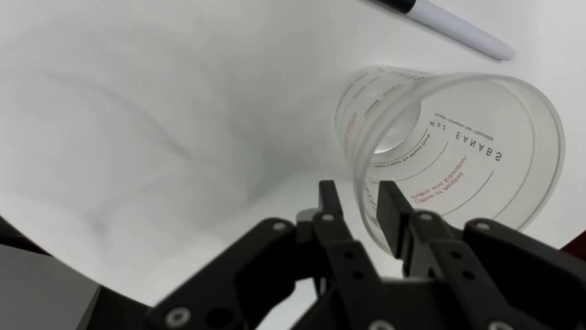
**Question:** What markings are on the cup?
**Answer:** The cup has curved lines with small red and black printed text.

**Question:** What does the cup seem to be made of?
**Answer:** Clear plastic

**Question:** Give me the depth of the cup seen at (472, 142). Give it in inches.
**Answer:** Close to 7.9 in.

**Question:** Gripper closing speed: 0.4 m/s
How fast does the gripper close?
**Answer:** The gripper closes at 0.4 m/s.

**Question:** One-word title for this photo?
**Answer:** Grasping

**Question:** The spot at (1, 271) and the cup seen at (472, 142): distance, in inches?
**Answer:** The distance is about 43.8 in.

